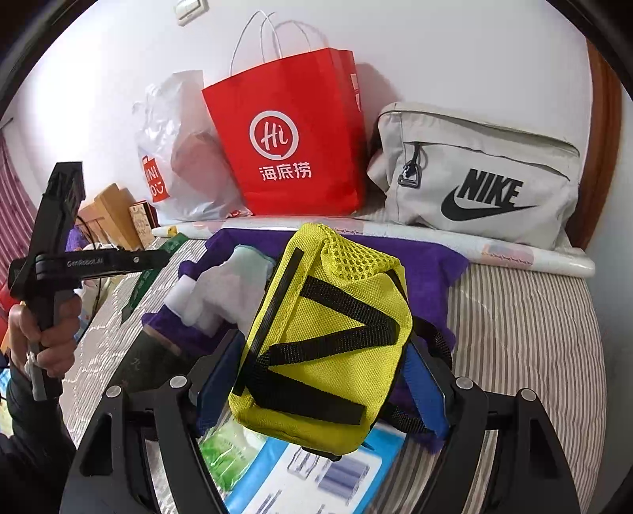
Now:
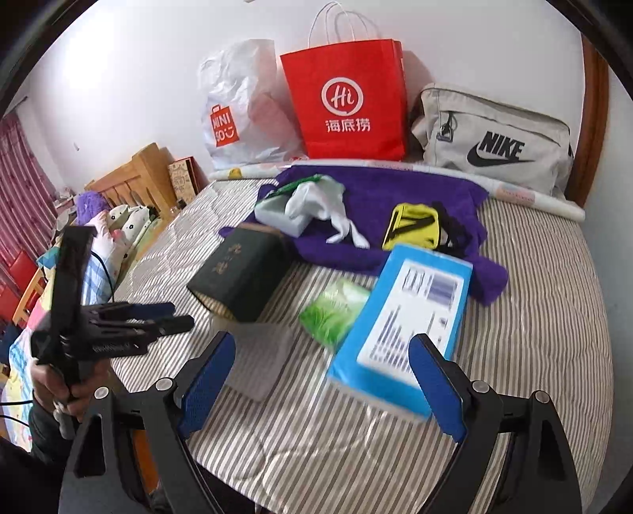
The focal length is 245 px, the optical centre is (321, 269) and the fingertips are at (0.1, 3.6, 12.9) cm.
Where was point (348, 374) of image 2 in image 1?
out of view
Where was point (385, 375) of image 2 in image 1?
out of view
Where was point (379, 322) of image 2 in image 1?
[254, 505]
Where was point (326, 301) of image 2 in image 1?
[223, 440]
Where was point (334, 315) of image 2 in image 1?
[228, 459]
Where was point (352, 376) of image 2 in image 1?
out of view
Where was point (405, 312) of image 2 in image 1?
[286, 499]
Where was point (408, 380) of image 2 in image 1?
out of view
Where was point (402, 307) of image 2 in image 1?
[284, 492]
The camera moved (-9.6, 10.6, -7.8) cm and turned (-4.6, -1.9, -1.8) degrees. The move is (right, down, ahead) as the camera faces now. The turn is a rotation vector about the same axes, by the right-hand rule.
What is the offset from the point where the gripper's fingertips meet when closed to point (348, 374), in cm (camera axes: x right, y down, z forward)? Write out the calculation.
Match in image 1: out of view, so can't triangulate
Depth ≈ 17.4 cm
Right of the camera ≈ 2.0 cm
Down from the camera ≈ 8.1 cm
Offset = (right, down, depth) − fingertips = (2.0, 8.1, 17.4) − (0.1, 3.6, 12.9) = (1.9, 4.5, 4.5) cm
Between the fingers? no
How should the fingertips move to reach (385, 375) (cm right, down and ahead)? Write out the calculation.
Match in image 1: out of view, so can't triangulate
Depth ≈ 16.7 cm
Right of the camera ≈ 4.8 cm
Down from the camera ≈ 7.9 cm
Offset = (right, down, depth) − fingertips = (4.8, 7.9, 16.7) − (0.1, 3.6, 12.9) = (4.7, 4.3, 3.8) cm
Between the fingers? no
